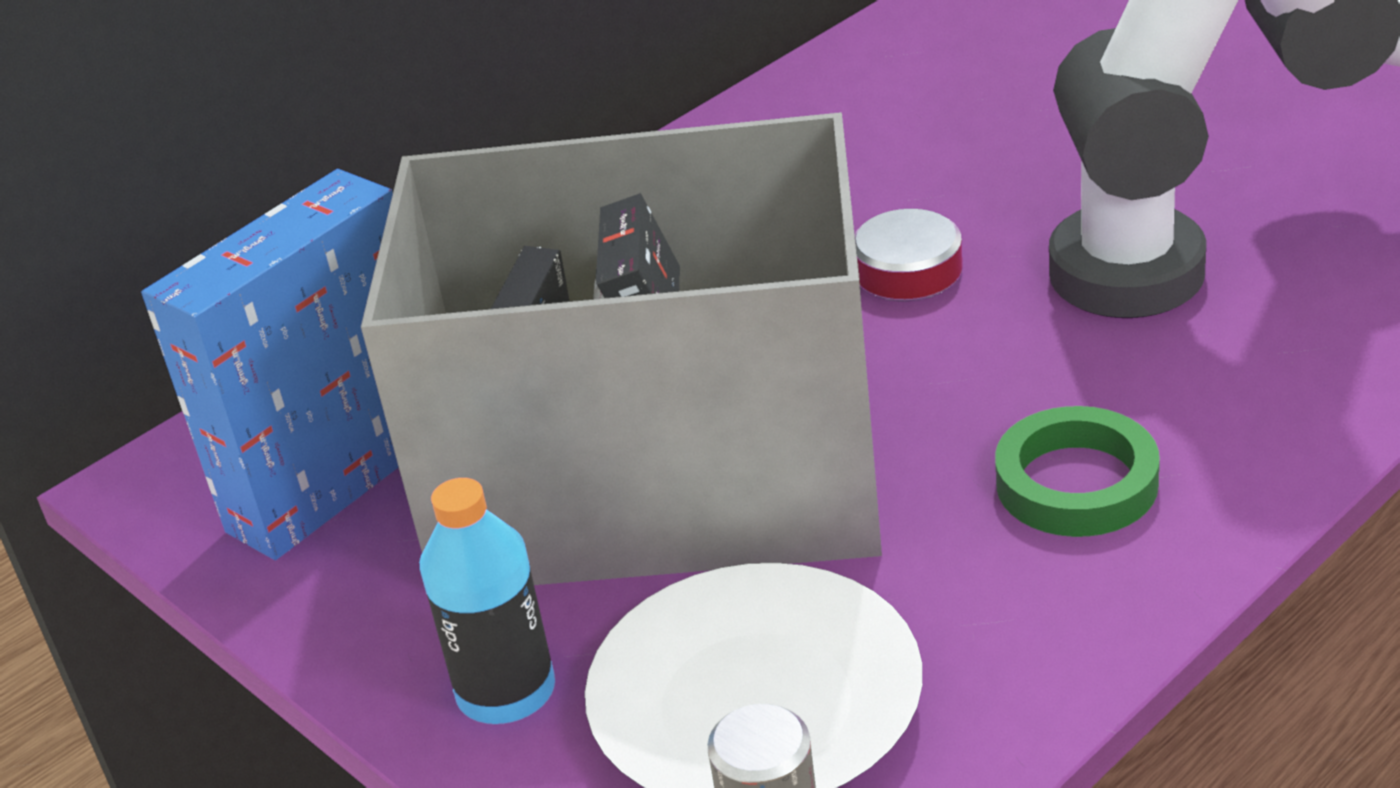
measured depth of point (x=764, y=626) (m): 1.27
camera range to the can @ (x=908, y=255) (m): 1.53
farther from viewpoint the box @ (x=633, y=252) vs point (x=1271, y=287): point (x=1271, y=287)
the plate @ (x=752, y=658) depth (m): 1.25
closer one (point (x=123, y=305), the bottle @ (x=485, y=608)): bottle @ (x=485, y=608)
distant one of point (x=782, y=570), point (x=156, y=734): point (x=156, y=734)
